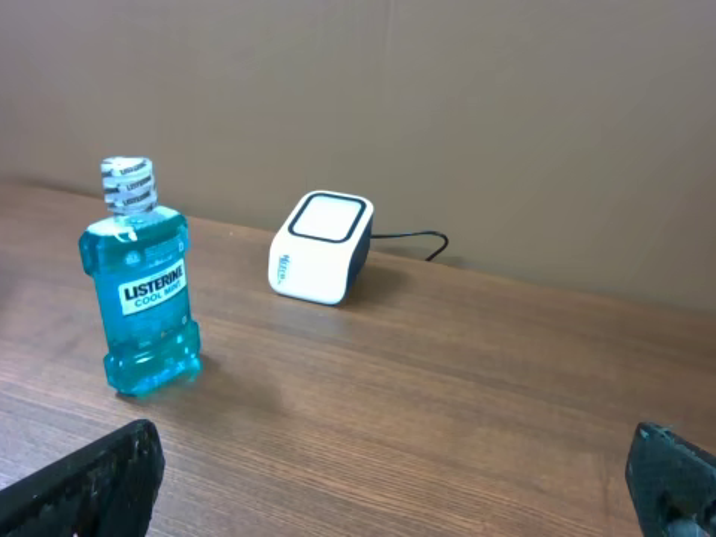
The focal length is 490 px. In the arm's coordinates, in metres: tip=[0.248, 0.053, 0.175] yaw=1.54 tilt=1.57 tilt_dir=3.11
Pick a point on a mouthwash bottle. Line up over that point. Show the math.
Mouthwash bottle: pixel (136, 243)
Spot straight below the gripper: below the picture
Error right in the picture ~ -0.170 m
Error up in the picture ~ 0.228 m
Picture right, in the arm's axes = (cos(yaw), sin(yaw)) = (cos(1.54), sin(1.54)) = (0.031, 1.000)
Picture up, in the arm's axes = (-sin(yaw), cos(yaw)) = (-1.000, 0.031)
Move = error right * picture right + error up * picture up = -0.170 * (0.031, 1.000) + 0.228 * (-1.000, 0.031) = (-0.233, -0.163) m
New position = tip + move = (0.248, 0.053) + (-0.233, -0.163) = (0.015, -0.110) m
Distance to move = sqrt((-0.233)**2 + (-0.163)**2) = 0.284 m
Lined up to begin with (within 0.02 m)? 0.284 >= 0.02, so no
